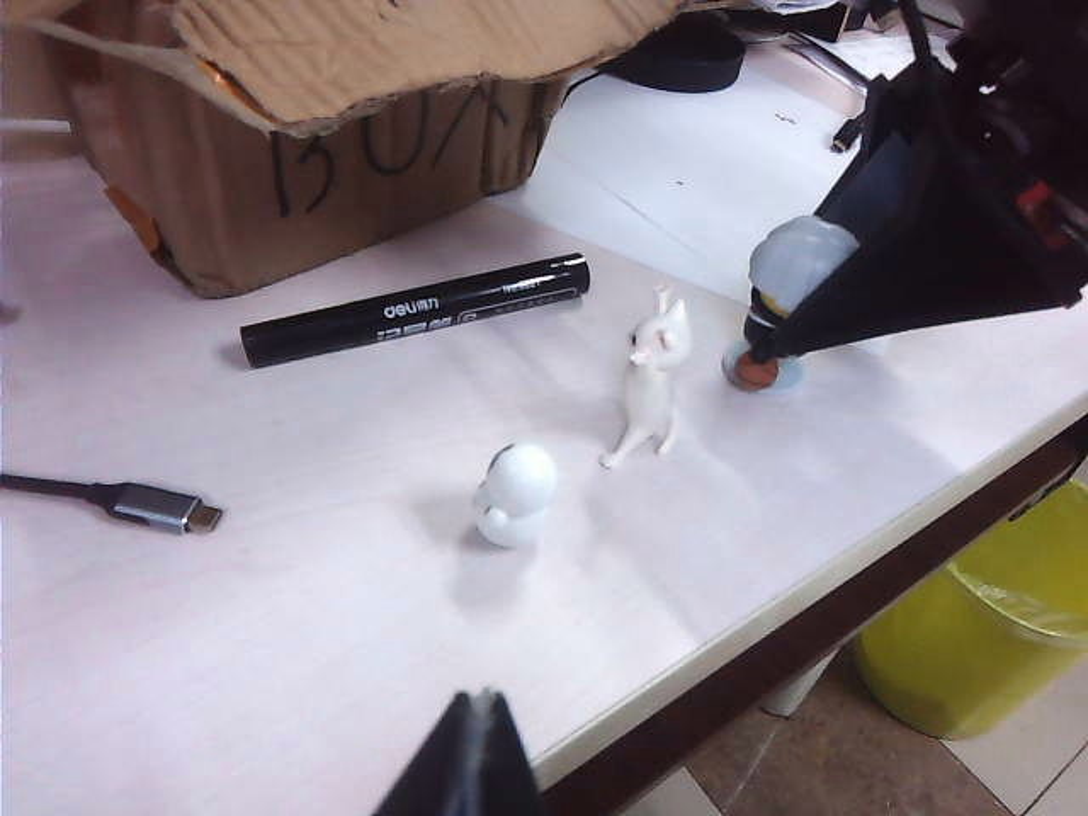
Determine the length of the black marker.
Around 14.0 centimeters.
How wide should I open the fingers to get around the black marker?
Around 1.8 centimeters.
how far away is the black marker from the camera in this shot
Around 29.7 centimeters.
